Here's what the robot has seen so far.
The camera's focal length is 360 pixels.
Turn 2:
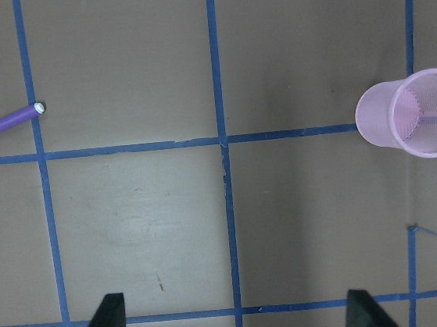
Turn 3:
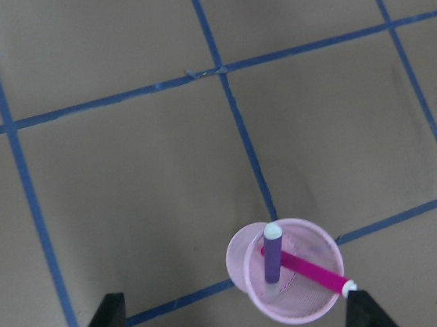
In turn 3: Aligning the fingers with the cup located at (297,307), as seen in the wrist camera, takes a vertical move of 0.089 m down.
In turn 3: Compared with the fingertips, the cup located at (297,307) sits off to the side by 0.070 m right.
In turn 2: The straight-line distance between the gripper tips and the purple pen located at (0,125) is 0.420 m.
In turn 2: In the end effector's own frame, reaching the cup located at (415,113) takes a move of 0.253 m right, 0.094 m up and 0.316 m forward.
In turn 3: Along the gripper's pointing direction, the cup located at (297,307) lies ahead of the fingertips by 0.163 m.
